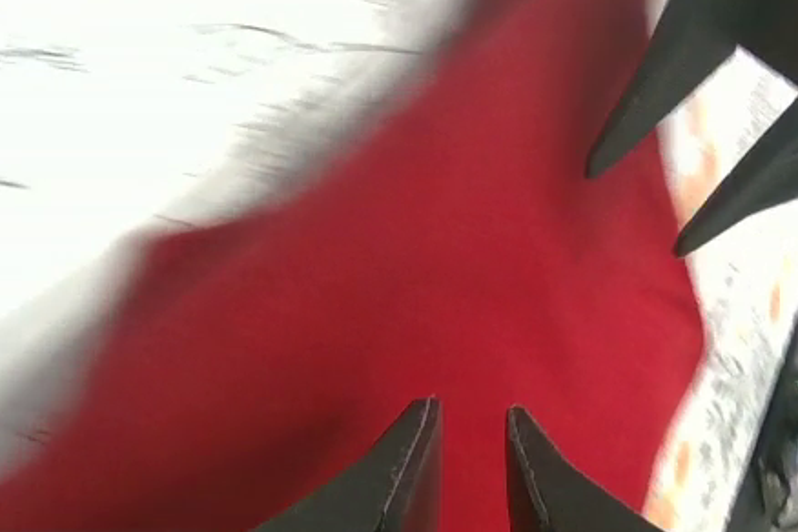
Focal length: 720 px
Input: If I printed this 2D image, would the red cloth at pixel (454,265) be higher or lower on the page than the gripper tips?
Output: higher
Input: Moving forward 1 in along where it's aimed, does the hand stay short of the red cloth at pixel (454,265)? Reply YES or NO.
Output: YES
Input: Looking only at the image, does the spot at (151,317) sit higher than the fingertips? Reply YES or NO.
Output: YES
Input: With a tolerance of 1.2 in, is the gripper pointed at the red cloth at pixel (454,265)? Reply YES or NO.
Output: YES
